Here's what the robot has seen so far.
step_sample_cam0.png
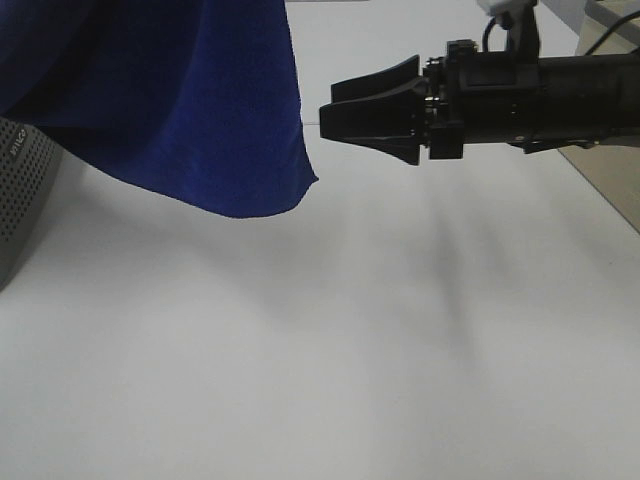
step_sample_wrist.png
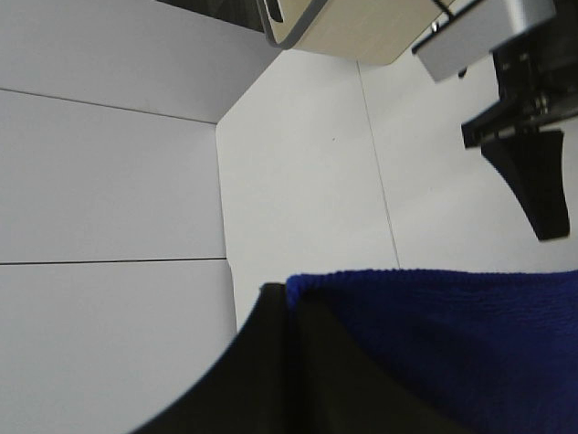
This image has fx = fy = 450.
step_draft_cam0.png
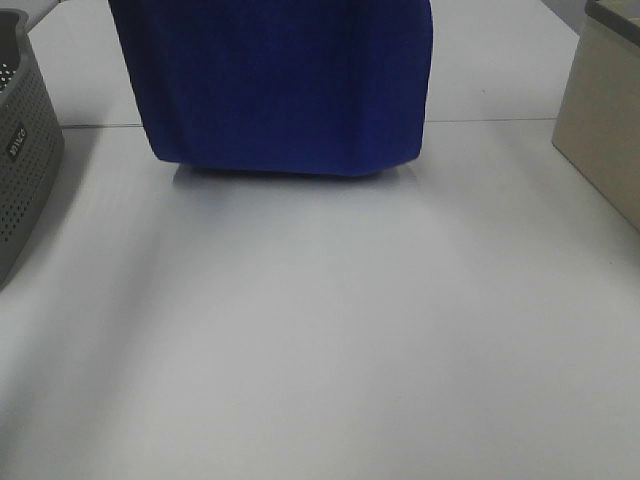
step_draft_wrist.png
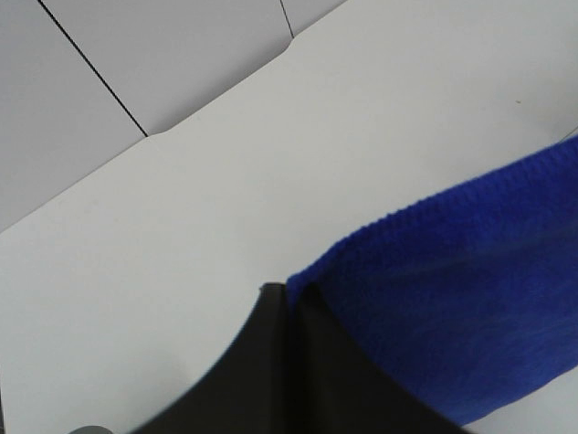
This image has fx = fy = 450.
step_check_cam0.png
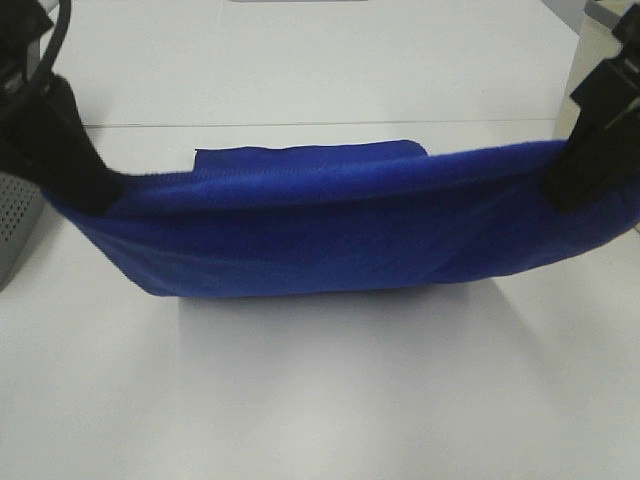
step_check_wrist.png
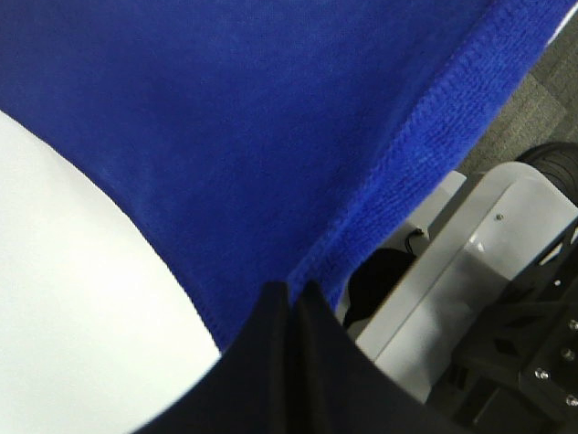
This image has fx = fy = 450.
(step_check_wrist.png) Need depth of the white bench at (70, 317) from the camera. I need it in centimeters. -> Roughly 33.8 cm.
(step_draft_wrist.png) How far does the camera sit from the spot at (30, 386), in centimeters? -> Roughly 69.3 cm.
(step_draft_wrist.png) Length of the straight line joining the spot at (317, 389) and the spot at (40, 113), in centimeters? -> Roughly 85.6 cm.
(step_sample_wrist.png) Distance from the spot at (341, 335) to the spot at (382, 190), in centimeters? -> Roughly 66.8 cm.
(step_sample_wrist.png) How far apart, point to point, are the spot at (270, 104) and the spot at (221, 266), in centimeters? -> Roughly 44.0 cm.
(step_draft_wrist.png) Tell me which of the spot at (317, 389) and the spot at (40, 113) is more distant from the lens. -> The spot at (40, 113).
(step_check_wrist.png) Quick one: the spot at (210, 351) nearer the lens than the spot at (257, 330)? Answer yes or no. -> No.
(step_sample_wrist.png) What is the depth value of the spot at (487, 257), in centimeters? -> Roughly 58.5 cm.
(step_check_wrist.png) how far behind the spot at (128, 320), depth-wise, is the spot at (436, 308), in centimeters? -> Roughly 23.5 cm.
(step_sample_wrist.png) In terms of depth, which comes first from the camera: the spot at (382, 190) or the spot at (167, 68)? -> The spot at (382, 190).
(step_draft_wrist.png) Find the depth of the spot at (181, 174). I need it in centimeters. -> Roughly 85.4 cm.
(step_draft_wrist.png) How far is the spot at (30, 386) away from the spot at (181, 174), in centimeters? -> Roughly 41.4 cm.
